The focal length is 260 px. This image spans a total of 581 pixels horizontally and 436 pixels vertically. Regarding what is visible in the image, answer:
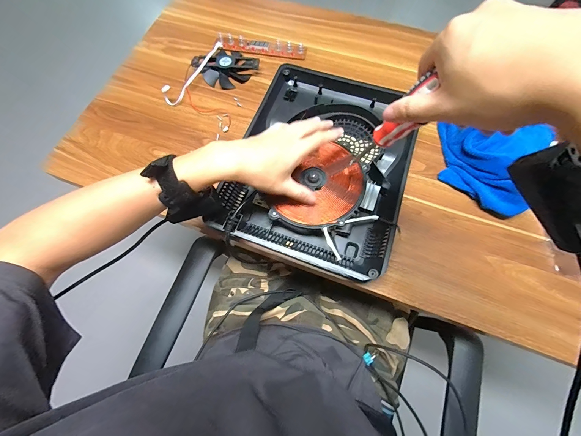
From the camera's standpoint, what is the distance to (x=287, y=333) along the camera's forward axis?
476 millimetres

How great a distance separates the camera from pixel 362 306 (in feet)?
1.774

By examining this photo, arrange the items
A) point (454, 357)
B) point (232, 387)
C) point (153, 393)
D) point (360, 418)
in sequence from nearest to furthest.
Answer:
point (153, 393), point (232, 387), point (360, 418), point (454, 357)

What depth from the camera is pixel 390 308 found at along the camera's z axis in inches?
20.85

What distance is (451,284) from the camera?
0.408 m

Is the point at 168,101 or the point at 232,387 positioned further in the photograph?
the point at 168,101

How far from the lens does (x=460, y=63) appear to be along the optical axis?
168 mm

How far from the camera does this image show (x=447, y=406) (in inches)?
16.68

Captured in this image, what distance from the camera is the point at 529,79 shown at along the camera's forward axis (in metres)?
0.140

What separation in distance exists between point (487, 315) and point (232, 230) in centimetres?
39.5

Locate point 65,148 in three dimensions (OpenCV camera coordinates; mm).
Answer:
(-432, -133, 508)

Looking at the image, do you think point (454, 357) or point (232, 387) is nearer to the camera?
point (232, 387)

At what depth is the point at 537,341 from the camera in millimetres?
377

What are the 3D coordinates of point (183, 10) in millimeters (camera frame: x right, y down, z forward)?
(-255, -494, 631)

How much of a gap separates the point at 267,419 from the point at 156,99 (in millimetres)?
588

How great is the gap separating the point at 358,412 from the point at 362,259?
22.2cm

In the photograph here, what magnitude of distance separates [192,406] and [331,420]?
7.20 inches

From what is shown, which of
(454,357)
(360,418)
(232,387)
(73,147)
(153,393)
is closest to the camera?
(153,393)

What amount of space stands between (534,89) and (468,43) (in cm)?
5.2

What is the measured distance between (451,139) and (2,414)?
0.664 metres

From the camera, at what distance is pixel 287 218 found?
1.296 feet

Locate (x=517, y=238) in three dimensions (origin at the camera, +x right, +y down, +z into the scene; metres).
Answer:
(0.370, 0.034, 0.432)

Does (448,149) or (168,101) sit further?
(168,101)
